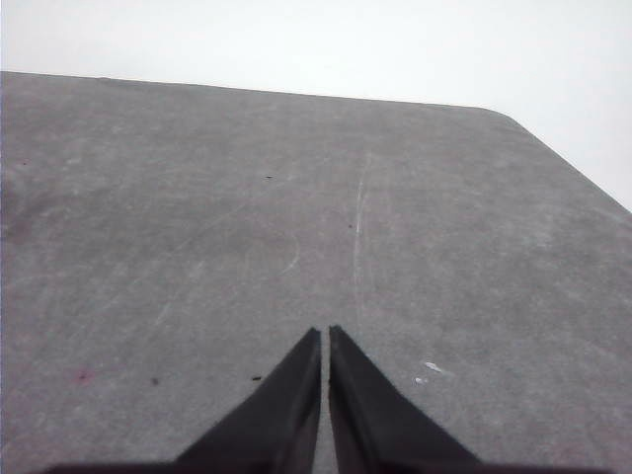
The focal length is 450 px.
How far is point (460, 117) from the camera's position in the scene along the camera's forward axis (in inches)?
26.80

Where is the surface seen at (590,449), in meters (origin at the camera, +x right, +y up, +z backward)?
(0.137, -0.110, -0.230)

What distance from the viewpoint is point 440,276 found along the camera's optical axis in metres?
0.341

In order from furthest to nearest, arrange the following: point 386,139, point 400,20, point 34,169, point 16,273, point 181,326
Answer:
point 400,20 > point 386,139 > point 34,169 > point 16,273 > point 181,326

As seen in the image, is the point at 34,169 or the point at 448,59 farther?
the point at 448,59

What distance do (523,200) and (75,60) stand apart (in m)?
0.626

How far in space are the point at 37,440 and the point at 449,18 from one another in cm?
67.2

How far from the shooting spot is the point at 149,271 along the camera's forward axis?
0.308 m

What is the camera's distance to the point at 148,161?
446 millimetres

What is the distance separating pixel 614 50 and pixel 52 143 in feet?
2.483

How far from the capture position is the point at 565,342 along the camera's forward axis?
295 mm

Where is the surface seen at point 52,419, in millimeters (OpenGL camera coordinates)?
(-129, -87, -213)

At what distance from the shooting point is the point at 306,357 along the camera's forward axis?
105 millimetres

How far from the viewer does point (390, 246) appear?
36.6 cm

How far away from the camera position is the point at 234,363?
251 mm

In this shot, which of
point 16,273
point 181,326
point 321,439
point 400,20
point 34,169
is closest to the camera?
point 321,439

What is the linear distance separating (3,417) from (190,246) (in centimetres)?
15.7

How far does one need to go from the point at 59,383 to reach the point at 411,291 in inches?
8.69

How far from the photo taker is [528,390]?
25.9 centimetres

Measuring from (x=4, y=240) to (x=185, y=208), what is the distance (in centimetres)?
12.8

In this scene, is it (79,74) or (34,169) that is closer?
(34,169)

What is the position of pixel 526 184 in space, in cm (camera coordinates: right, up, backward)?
(22.5, 5.7, -49.9)

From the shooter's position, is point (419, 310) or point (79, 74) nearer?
point (419, 310)
